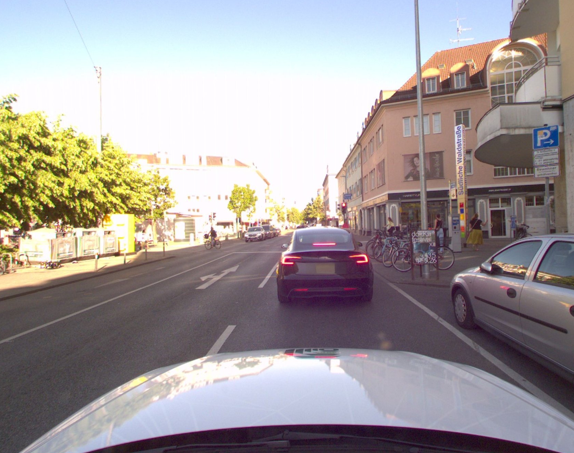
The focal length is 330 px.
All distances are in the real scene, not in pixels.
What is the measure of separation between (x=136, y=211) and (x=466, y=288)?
22823 mm

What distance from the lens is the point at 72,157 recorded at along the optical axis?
16.6 meters

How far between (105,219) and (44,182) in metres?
5.38

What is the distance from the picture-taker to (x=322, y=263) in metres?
5.85

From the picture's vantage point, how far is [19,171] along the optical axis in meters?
14.0

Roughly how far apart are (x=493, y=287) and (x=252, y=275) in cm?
735

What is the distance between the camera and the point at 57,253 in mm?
15215

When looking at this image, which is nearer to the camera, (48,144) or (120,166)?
(48,144)

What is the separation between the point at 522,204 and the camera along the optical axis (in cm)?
2284

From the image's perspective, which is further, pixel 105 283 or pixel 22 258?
pixel 22 258

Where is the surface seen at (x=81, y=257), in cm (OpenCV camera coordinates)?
(-979, 148, 1670)

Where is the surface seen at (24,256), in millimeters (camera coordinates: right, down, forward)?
(-11040, 1232, 14859)

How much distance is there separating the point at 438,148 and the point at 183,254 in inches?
797

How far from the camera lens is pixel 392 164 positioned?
87.5ft

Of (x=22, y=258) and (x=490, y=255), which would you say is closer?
(x=490, y=255)

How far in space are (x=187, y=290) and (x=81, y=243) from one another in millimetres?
11255

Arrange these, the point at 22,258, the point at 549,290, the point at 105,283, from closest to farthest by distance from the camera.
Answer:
the point at 549,290 < the point at 105,283 < the point at 22,258

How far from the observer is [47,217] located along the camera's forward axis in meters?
17.0

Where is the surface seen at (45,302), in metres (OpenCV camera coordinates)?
(-5.44, 1.71, 7.96)

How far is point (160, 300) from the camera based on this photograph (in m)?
7.10

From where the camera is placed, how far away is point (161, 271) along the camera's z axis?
1293cm

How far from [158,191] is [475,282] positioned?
35.3m

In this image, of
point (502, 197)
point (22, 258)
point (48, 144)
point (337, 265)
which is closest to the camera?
point (337, 265)
